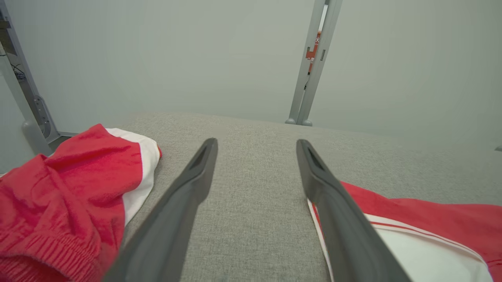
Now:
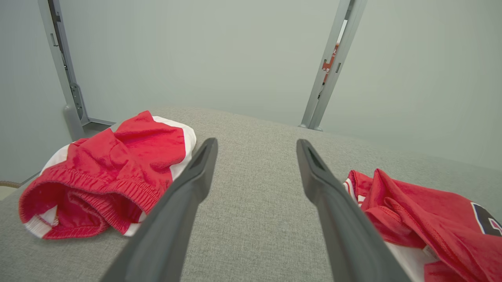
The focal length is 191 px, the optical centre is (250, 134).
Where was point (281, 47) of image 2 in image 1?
[260, 37]
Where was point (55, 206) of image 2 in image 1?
out of view
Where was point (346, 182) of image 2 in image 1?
hidden
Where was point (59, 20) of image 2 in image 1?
[8, 26]
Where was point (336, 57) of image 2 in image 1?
[320, 45]
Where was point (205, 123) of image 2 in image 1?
[175, 131]
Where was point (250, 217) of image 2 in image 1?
[228, 252]
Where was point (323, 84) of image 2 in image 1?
[308, 73]
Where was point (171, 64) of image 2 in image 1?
[141, 65]
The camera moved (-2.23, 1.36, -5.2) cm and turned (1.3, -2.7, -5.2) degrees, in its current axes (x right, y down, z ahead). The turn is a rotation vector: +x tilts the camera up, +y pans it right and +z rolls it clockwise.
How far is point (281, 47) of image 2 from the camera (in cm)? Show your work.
In image 1: (260, 37)
Lens distortion: small
Without the rotation = (260, 37) rotated by (-1.3, 2.7, 5.2) degrees = (277, 44)
Parallax in x = 277 - 281 = -4 px, too small to triangulate
Depth by eye ≈ 66.1 cm
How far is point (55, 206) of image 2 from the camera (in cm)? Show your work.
In image 1: out of view, so can't triangulate
Depth by eye ≈ 18.2 cm
